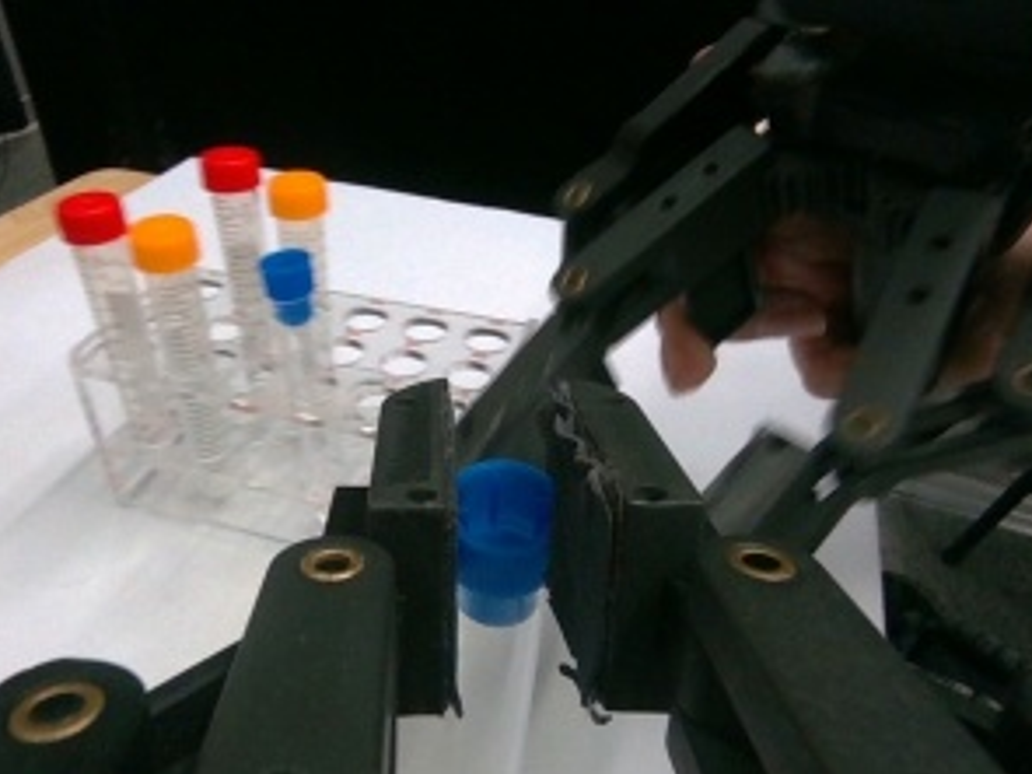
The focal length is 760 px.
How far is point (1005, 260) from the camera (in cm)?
13.5
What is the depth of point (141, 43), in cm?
129.4
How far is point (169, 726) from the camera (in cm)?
6.5
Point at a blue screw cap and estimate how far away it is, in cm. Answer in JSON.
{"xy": [502, 541], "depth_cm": 9.1}
